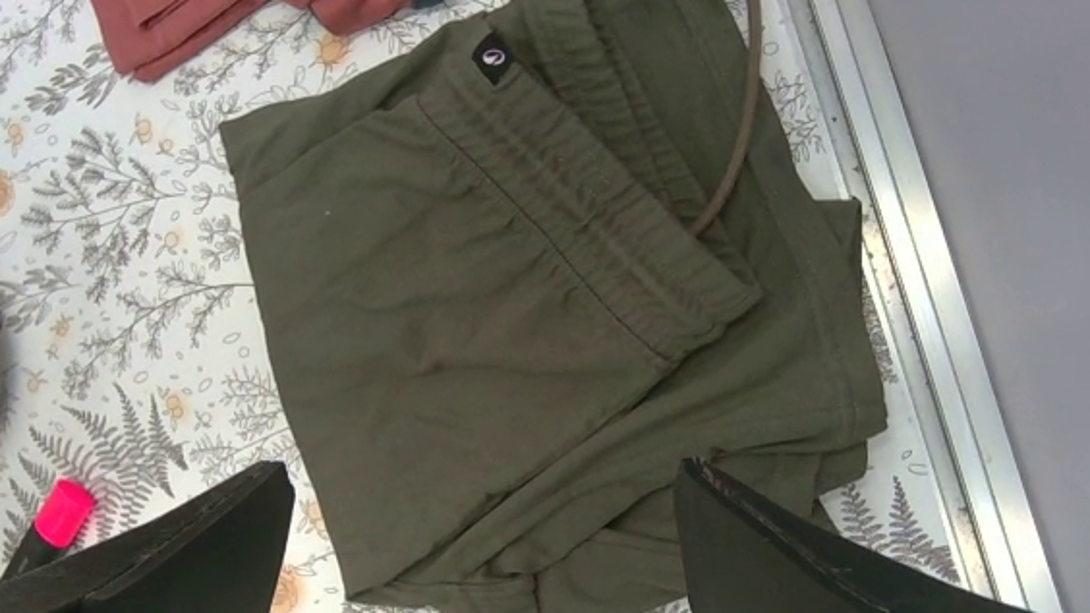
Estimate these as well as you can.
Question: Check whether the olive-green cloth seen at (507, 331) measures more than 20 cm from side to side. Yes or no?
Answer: yes

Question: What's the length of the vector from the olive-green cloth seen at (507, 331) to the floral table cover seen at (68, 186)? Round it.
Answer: The vector from the olive-green cloth seen at (507, 331) to the floral table cover seen at (68, 186) has a length of 30 cm.

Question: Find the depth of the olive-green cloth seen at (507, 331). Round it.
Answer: The estimated depth of the olive-green cloth seen at (507, 331) from the camera is 34 cm.

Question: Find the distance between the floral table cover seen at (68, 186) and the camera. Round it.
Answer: The z-distance from the camera to the floral table cover seen at (68, 186) is 46 cm.

